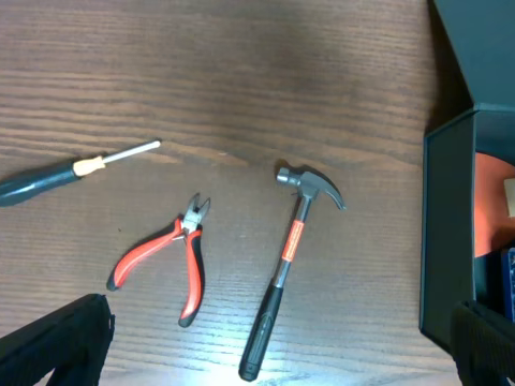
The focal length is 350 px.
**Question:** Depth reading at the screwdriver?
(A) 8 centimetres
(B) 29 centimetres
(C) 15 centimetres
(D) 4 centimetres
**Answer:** B

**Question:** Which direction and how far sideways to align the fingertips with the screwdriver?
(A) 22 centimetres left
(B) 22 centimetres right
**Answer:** A

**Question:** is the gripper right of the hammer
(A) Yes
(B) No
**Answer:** B

